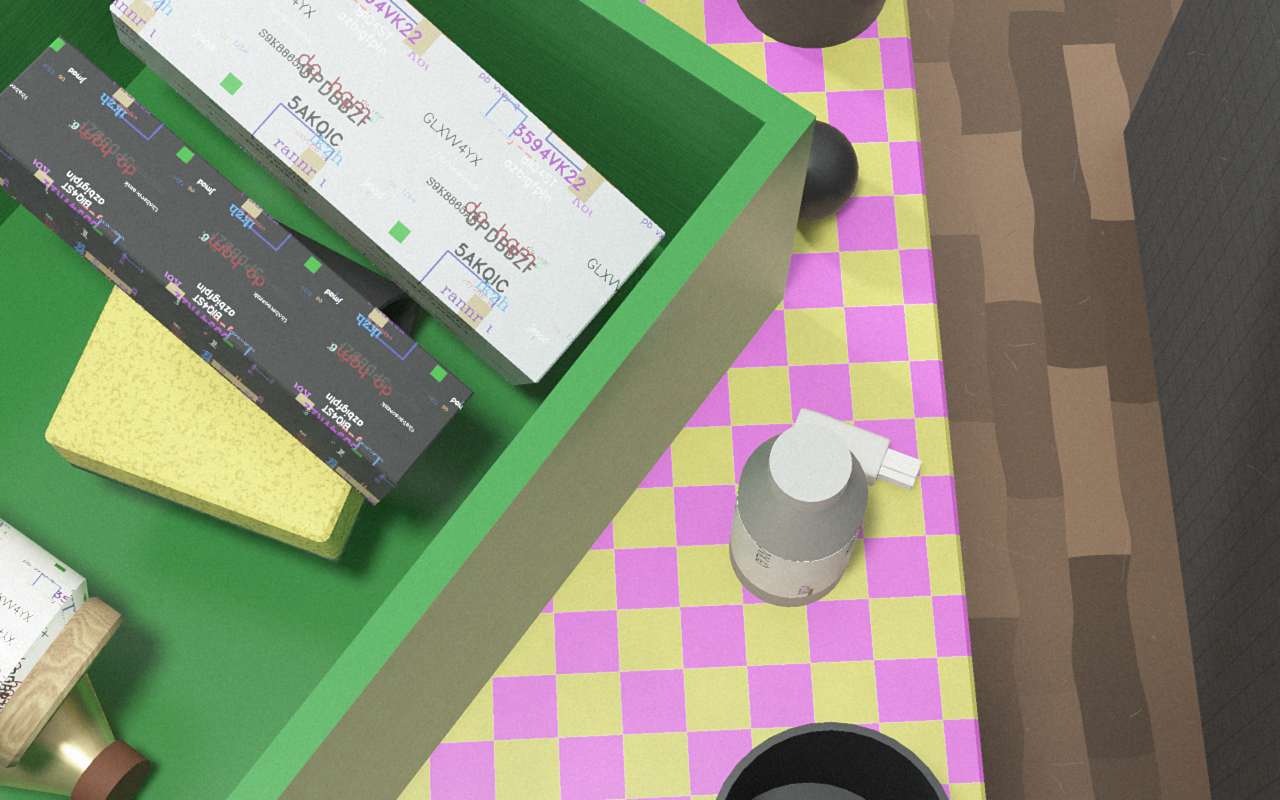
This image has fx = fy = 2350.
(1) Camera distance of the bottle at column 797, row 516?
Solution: ~86.4 centimeters
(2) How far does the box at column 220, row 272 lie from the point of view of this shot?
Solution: ~81.5 centimeters
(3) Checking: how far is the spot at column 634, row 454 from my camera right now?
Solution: ~91.9 centimeters
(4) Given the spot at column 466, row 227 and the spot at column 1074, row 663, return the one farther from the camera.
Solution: The spot at column 1074, row 663
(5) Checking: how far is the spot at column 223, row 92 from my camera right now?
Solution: ~84.5 centimeters
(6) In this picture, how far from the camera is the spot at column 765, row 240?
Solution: ~89.0 centimeters
